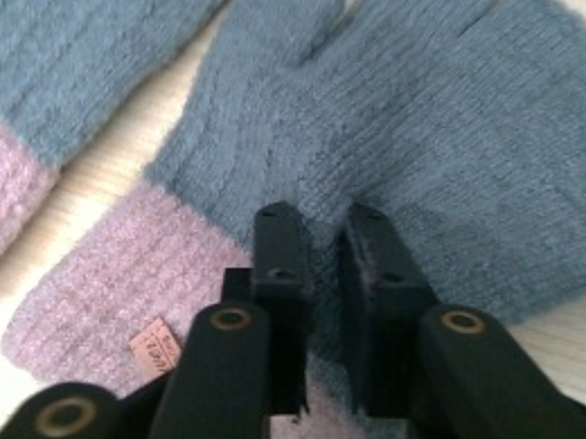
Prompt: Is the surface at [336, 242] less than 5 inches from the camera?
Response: Yes.

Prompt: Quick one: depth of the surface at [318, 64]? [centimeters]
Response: 9.7

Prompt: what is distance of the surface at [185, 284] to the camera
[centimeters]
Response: 9.6

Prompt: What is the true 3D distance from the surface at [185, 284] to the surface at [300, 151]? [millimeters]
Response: 34

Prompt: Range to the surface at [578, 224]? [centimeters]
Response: 8.7

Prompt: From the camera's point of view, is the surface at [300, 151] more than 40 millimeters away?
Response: Yes.

